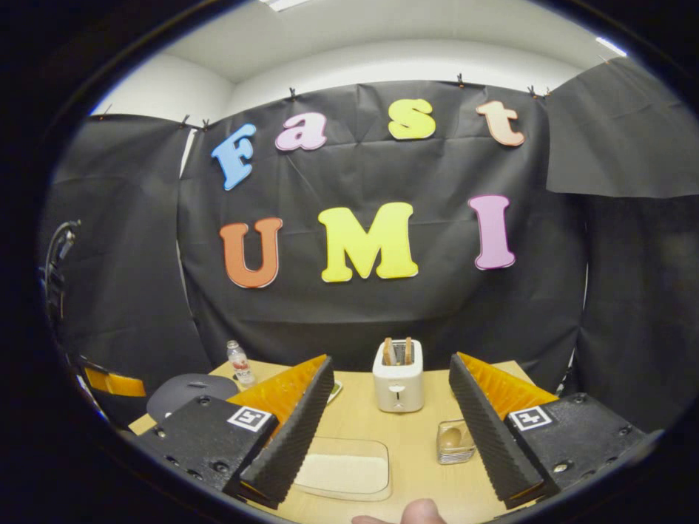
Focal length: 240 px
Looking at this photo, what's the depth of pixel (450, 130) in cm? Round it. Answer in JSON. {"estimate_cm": 82}
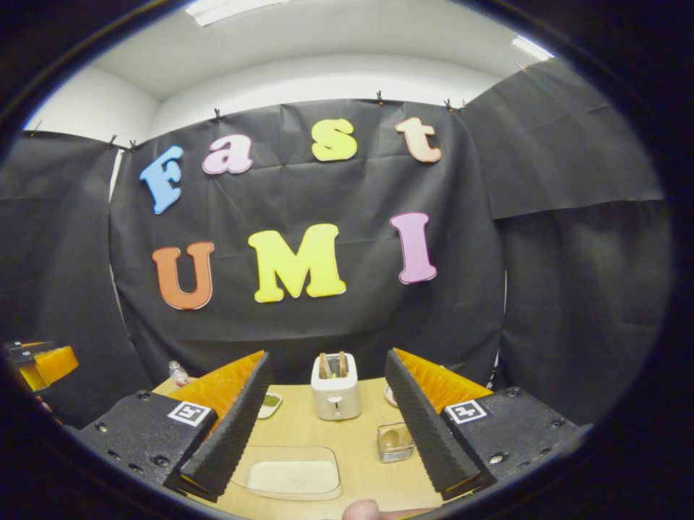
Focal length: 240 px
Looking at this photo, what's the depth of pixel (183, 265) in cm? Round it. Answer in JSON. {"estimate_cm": 79}
